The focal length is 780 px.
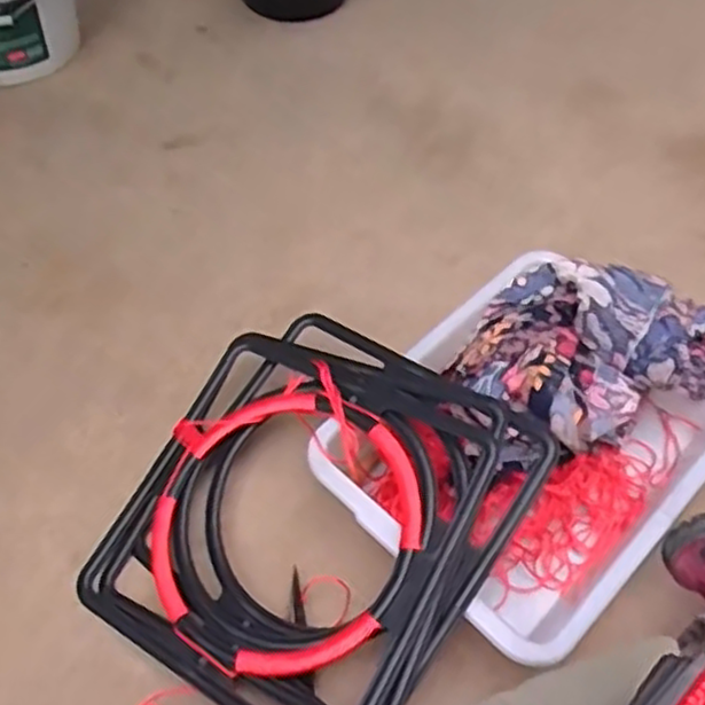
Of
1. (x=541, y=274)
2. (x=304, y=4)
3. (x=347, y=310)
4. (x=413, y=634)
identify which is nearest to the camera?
(x=413, y=634)

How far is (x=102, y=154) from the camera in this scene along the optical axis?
3.726 ft

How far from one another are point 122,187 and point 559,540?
761mm

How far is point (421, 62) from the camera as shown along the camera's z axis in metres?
1.347

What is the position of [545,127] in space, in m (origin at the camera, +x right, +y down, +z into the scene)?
(0.301, -0.354, 1.251)

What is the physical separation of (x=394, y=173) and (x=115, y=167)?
16.47 inches

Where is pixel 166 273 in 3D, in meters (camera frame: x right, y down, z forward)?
(-0.257, -0.109, 1.062)

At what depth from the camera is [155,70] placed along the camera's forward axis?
134.6 centimetres

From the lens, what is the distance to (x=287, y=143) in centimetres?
118.7

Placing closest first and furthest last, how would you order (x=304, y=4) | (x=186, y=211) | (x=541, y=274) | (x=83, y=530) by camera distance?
(x=83, y=530)
(x=541, y=274)
(x=186, y=211)
(x=304, y=4)

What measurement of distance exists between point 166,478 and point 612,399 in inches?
18.73

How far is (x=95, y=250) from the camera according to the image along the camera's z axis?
1062 millimetres

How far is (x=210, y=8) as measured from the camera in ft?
4.679

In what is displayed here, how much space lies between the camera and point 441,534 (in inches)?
28.26

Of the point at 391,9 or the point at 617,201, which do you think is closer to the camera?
the point at 617,201

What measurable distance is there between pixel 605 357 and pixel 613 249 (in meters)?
0.273

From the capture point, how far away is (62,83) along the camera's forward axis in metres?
1.253

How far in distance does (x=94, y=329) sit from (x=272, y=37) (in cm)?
67.5

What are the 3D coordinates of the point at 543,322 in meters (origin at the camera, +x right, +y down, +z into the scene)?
(0.211, -0.034, 0.889)

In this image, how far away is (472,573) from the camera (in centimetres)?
70.4

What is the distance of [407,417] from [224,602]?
0.252m

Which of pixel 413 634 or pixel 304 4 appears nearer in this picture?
pixel 413 634

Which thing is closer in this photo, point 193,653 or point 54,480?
point 193,653
